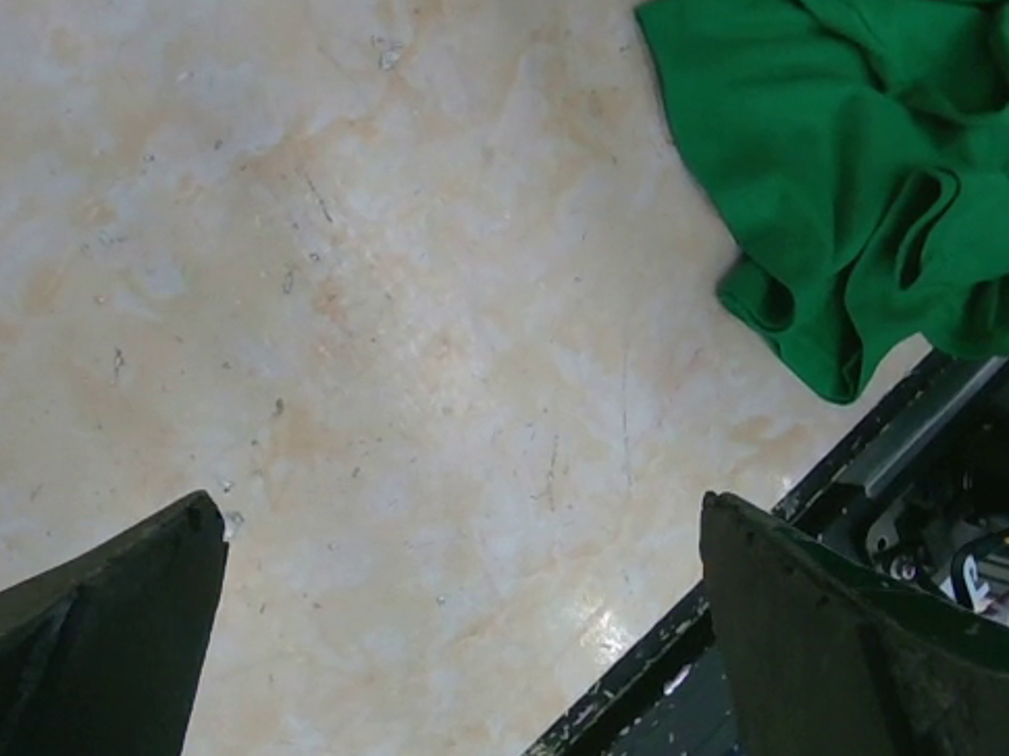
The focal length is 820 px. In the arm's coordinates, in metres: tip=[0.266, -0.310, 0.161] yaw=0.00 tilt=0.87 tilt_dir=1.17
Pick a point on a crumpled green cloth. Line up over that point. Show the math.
Crumpled green cloth: pixel (885, 119)
Going straight down, the gripper lands at: (289, 433)
Gap right in the picture: about 0.263 m
Gap up in the picture: about 0.128 m
Picture right, in the arm's axes = (cos(yaw), sin(yaw)) = (cos(0.00), sin(0.00)) = (1.000, 0.000)
Picture up, in the arm's axes = (-sin(yaw), cos(yaw)) = (0.000, 1.000)
Move = gap right * picture right + gap up * picture up = 0.263 * (1.000, 0.000) + 0.128 * (0.000, 1.000) = (0.263, 0.128) m
Target = tip + move = (0.266, -0.310) + (0.263, 0.128) = (0.529, -0.182) m
Length of the move = sqrt(0.263^2 + 0.128^2) = 0.292 m
Lined up before the move (within 0.02 m)? 0.292 >= 0.02, so no
